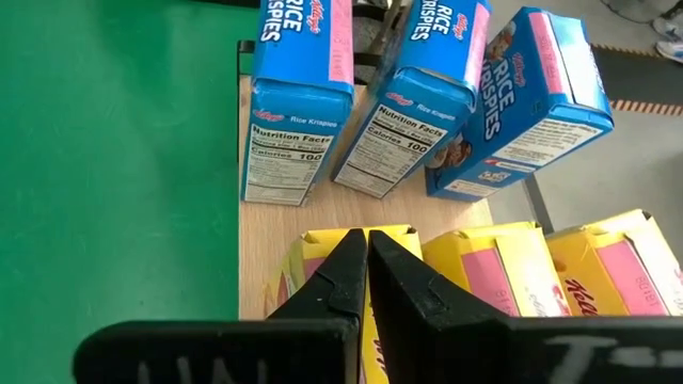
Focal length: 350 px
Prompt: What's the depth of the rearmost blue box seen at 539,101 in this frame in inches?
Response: 6.8

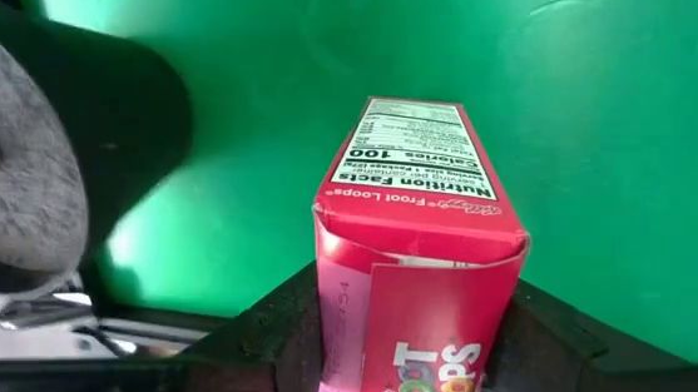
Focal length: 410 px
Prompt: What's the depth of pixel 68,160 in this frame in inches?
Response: 6.1

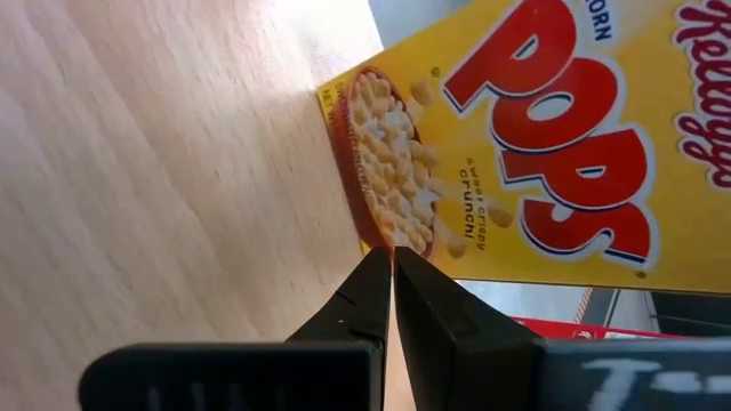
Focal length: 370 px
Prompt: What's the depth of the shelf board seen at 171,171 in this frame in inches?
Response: 3.9

